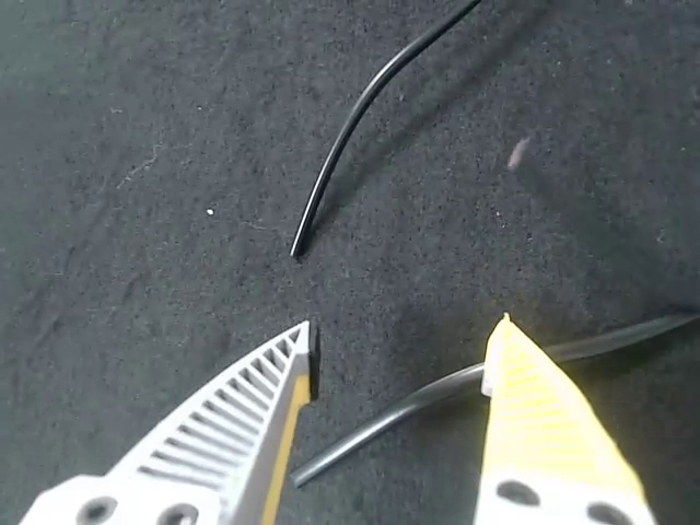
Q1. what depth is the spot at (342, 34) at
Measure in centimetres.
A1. 17.9

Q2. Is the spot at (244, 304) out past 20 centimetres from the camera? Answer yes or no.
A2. no

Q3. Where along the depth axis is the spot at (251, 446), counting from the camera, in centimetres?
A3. 8.7

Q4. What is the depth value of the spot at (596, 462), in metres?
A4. 0.080

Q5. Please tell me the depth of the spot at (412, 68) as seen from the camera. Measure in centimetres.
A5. 16.8

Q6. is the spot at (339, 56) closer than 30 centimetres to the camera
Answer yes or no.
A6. yes

